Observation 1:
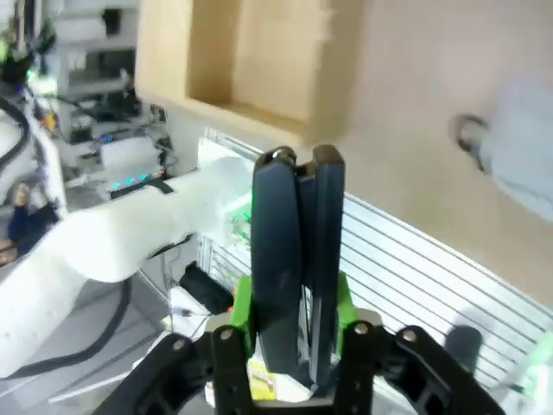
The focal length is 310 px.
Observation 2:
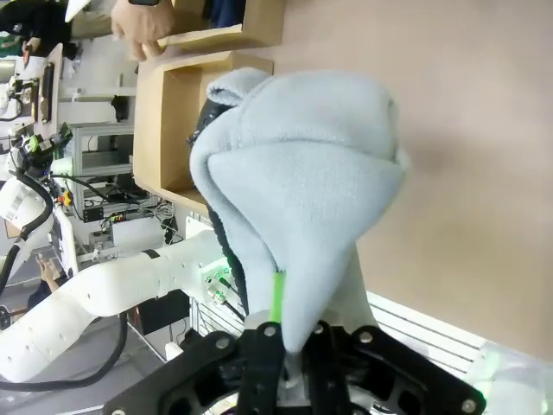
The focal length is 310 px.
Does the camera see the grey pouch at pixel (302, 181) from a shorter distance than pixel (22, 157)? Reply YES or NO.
YES
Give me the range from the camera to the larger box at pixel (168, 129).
Maybe 533 mm.
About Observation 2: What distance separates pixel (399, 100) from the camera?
340 mm or so.
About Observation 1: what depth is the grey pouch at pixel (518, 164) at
The grey pouch at pixel (518, 164) sits about 234 mm away.
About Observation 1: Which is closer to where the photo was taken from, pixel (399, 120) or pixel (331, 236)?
I'd say pixel (331, 236).
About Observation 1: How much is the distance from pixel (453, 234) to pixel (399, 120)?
That's roughly 136 mm.
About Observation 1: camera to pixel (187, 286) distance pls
Around 836 mm.
